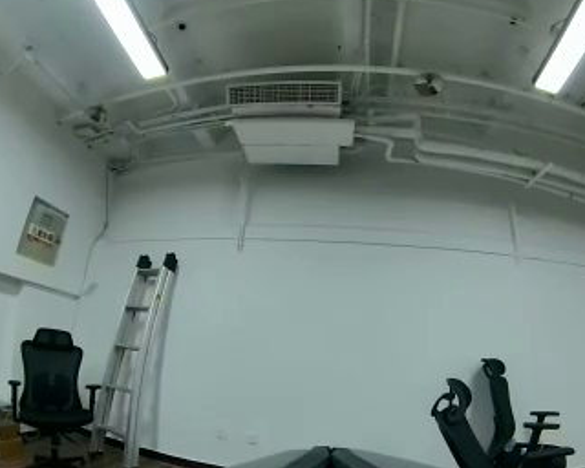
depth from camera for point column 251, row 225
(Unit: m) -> It's roughly 3.939 metres from the lens.
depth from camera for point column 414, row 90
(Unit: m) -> It's roughly 3.474 metres from the lens.
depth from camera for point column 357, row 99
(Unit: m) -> It's roughly 3.390 metres from the lens.
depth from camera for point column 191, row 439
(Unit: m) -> It's roughly 2.708 metres from the lens.
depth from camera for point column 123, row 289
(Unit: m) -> It's roughly 3.835 metres from the lens.
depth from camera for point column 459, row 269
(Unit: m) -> It's roughly 3.154 metres from the lens.
